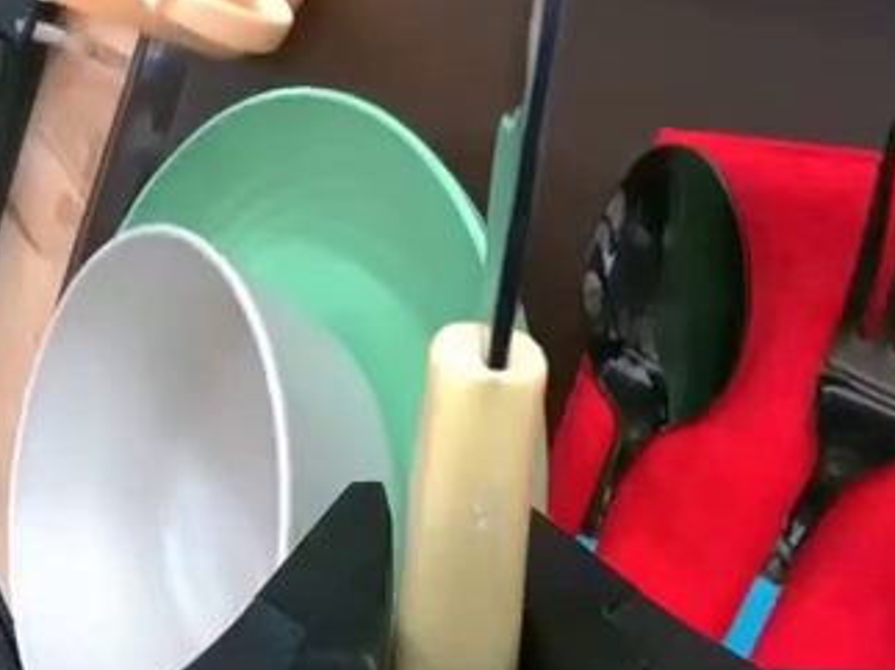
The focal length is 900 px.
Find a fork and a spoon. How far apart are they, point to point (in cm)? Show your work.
Fork: at (893, 386), depth ≈ 17.3 cm
Spoon: at (663, 286), depth ≈ 19.4 cm
Gap across the image ≈ 4.3 cm
Depth gap = 19.4 − 17.3 = 2.1 cm
Distance = √(gap across the image² + depth gap²) = √(4.3² + 2.1²) = 4.8 cm
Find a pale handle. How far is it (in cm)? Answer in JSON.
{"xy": [461, 607], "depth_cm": 6.9}
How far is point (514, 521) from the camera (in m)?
0.069
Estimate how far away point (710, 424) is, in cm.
20.2
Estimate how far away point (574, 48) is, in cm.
24.8
